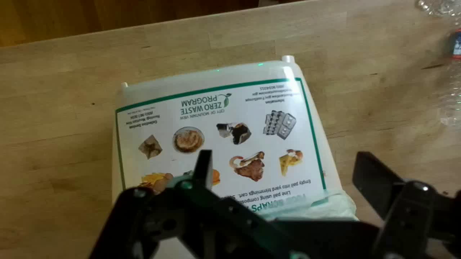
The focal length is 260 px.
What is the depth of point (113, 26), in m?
1.17
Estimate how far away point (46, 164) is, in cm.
42.4
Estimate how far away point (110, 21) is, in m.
1.16
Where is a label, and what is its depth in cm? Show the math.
Location: (245, 119)
Edge pixels: (120, 170), (314, 134)
Size in pixels = √((314 - 120)² + (170 - 134)²) = 197 px
Actual size ≈ 19.2 cm
Depth = focal length · actual size / size in pixels = 260 · 19.2 / 197 = 25.3 cm
